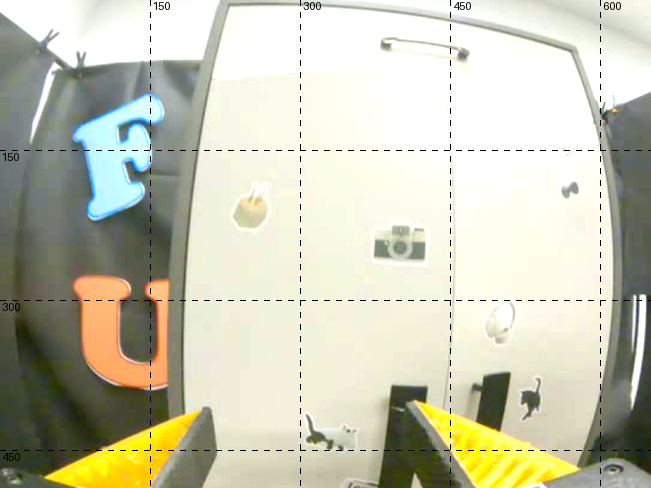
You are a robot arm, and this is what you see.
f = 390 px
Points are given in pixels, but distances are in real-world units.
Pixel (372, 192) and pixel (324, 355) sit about 18.4 cm from each other.
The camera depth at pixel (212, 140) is 36.4 cm.
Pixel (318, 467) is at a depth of 33.9 cm.
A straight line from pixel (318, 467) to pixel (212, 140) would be 40.0 cm long.
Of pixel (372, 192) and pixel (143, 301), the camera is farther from pixel (143, 301).
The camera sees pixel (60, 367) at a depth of 72.4 cm.
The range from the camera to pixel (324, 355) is 35.0 cm.
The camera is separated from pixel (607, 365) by 35.9 cm.
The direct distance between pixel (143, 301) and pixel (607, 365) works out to 88.2 cm.
